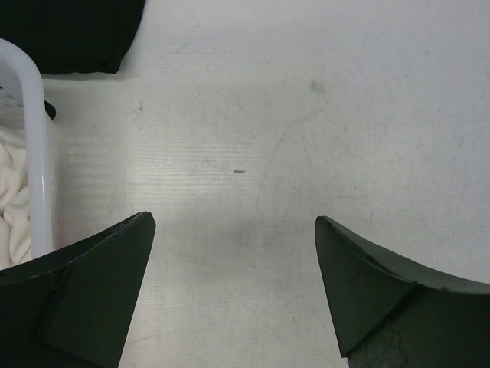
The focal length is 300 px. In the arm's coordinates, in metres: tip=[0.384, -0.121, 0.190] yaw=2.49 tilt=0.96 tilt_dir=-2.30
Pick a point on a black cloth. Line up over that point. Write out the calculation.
Black cloth: pixel (69, 36)
Where the gripper would land: (223, 214)
Error right in the picture: about -0.141 m
Error up in the picture: about 0.158 m
Picture right, in the arm's axes = (cos(yaw), sin(yaw)) = (cos(2.49), sin(2.49)) = (-0.795, 0.606)
Picture up, in the arm's axes = (-sin(yaw), cos(yaw)) = (-0.606, -0.795)
Move = error right * picture right + error up * picture up = -0.141 * (-0.795, 0.606) + 0.158 * (-0.606, -0.795) = (0.016, -0.211) m
Target = tip + move = (0.384, -0.121) + (0.016, -0.211) = (0.400, -0.332) m
Length of the move = sqrt(0.016^2 + (-0.211)^2) = 0.212 m
Already lined up (within 0.02 m)? 0.212 >= 0.02, so no
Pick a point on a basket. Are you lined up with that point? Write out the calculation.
Basket: pixel (21, 82)
Where the gripper would land: (223, 214)
Error right in the picture: about -0.142 m
Error up in the picture: about 0.090 m
Picture right, in the arm's axes = (cos(yaw), sin(yaw)) = (cos(2.49), sin(2.49)) = (-0.795, 0.606)
Picture up, in the arm's axes = (-sin(yaw), cos(yaw)) = (-0.606, -0.795)
Move = error right * picture right + error up * picture up = -0.142 * (-0.795, 0.606) + 0.090 * (-0.606, -0.795) = (0.058, -0.158) m
Target = tip + move = (0.384, -0.121) + (0.058, -0.158) = (0.442, -0.279) m
Length of the move = sqrt(0.058^2 + (-0.158)^2) = 0.168 m
Lined up (within 0.02 m)? 0.168 >= 0.02, so no
